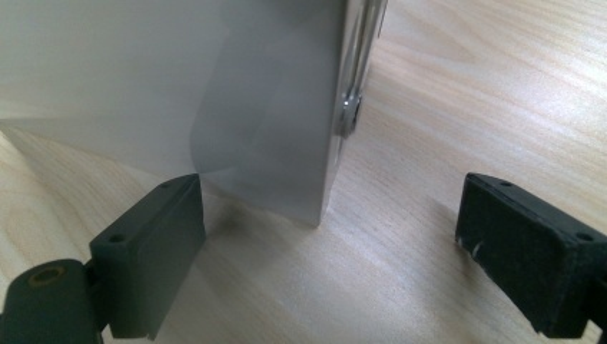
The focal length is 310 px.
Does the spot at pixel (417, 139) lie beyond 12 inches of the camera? No.
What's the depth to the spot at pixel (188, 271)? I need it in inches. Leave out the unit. 3.9
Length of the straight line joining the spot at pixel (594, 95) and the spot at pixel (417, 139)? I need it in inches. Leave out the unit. 3.3
